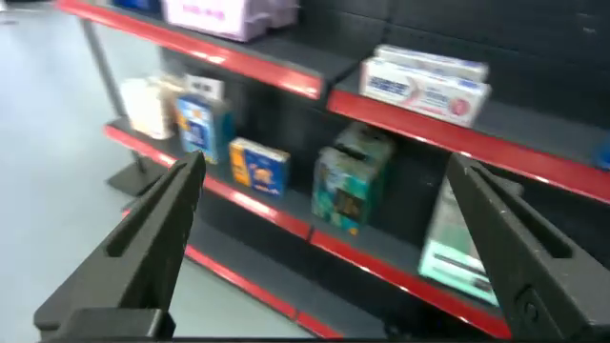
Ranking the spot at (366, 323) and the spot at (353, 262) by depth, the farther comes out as the spot at (366, 323).
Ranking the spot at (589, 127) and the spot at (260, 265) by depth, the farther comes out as the spot at (260, 265).
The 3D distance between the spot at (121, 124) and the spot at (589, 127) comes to 1244mm.
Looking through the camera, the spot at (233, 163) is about 954mm away.
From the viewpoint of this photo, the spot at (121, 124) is 1083mm away.
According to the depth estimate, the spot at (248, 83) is 982mm from the camera.
